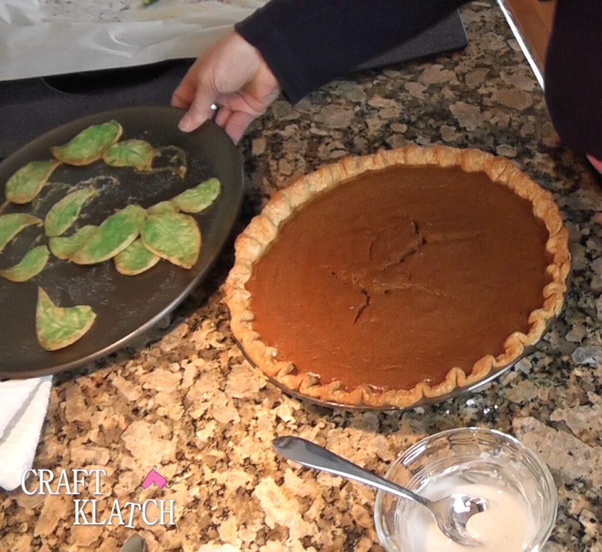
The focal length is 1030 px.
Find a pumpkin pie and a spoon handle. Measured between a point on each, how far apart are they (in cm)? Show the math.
Pumpkin pie: pixel (399, 276), depth ~ 74.0 cm
Spoon handle: pixel (337, 466), depth ~ 63.5 cm
Gap in the image plane ~ 12.7 cm
Depth gap = 74.0 - 63.5 = 10.5 cm
Straight-line distance = sqrt(gap in the image plane**2 + depth gap**2) = sqrt(12.7**2 + 10.5**2) = 16.5 cm
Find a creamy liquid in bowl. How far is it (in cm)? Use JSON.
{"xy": [481, 527], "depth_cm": 61.6}
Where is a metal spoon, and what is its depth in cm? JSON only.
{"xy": [343, 467], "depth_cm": 63.5}
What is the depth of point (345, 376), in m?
0.700
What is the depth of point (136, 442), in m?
0.734
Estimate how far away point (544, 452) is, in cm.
65.7
